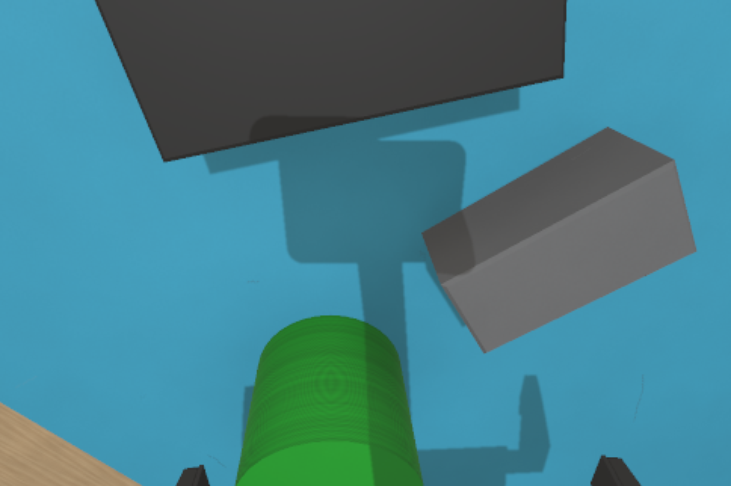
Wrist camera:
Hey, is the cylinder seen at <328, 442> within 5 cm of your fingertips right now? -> yes
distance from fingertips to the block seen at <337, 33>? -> 10.5 cm
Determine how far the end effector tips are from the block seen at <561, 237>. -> 7.3 cm
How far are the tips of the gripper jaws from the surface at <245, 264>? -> 8.1 cm
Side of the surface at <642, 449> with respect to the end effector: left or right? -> right
